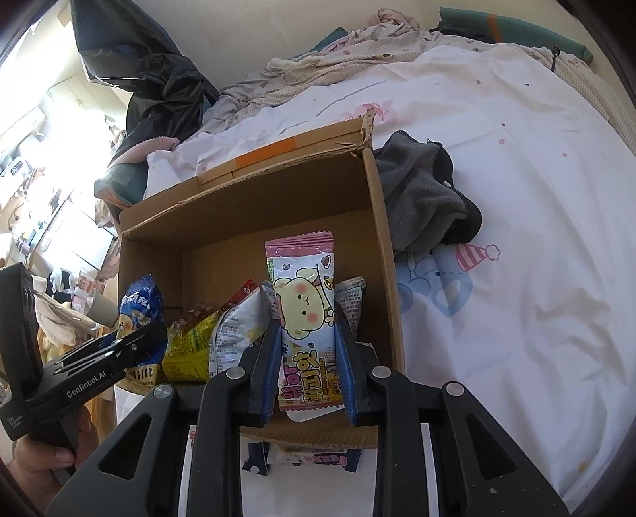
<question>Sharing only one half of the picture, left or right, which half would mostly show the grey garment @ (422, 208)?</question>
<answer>Right</answer>
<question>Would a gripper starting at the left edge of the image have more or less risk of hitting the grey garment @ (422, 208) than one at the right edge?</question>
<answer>Less</answer>
